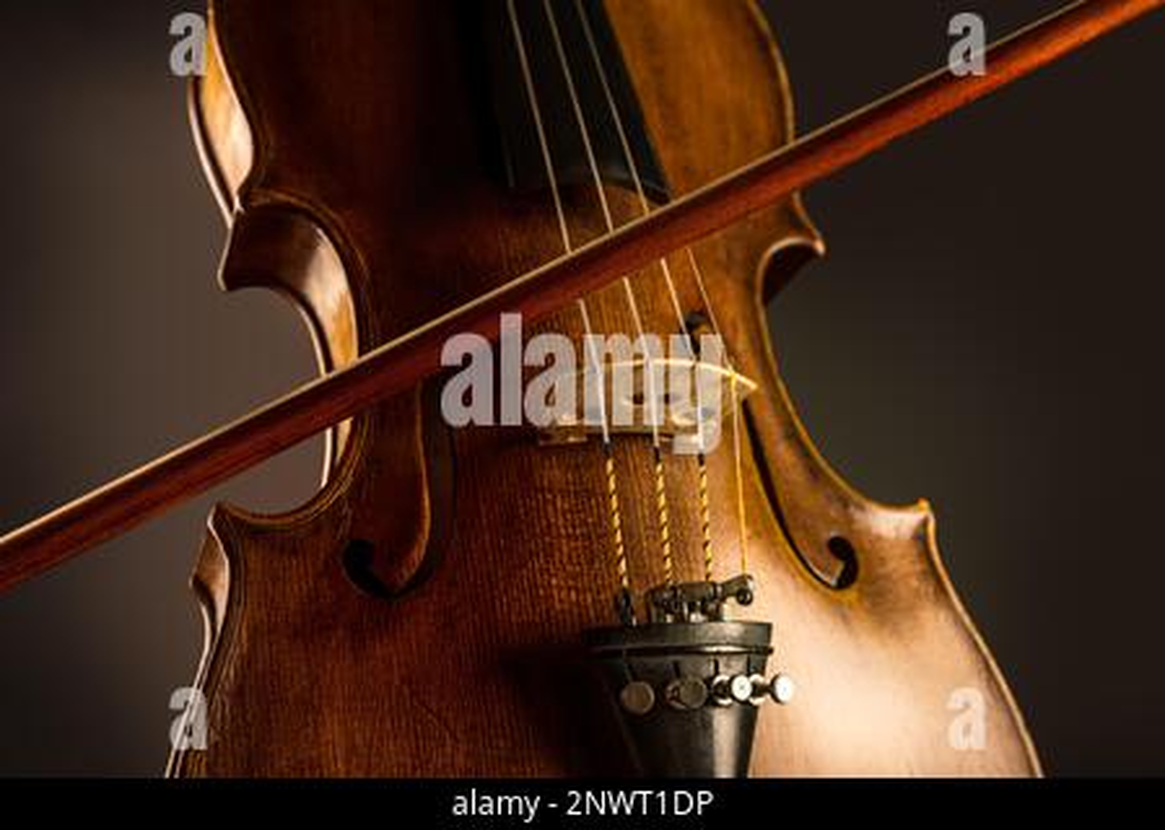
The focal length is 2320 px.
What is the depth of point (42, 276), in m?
0.605
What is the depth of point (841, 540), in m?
0.511
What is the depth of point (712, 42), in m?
0.595
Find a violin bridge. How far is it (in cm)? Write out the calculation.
Location: (649, 403)
Opposite edges: (543, 418), (756, 387)
Span in pixels = sqrt((756 - 543)**2 + (418 - 387)**2) = 215 px
Real span ~ 4.5 cm
Distance = focal length * real span / span in pixels = 2320 * 4.5 / 215 = 48.6 cm
